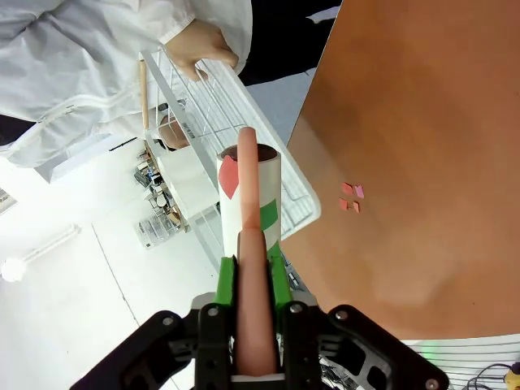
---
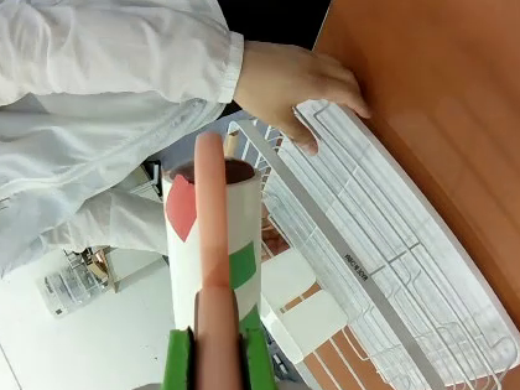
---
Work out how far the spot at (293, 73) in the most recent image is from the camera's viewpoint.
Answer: Around 0.43 m.
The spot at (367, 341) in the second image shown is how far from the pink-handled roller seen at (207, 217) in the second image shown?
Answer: Around 0.57 m.
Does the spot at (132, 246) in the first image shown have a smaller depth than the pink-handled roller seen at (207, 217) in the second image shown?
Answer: No.
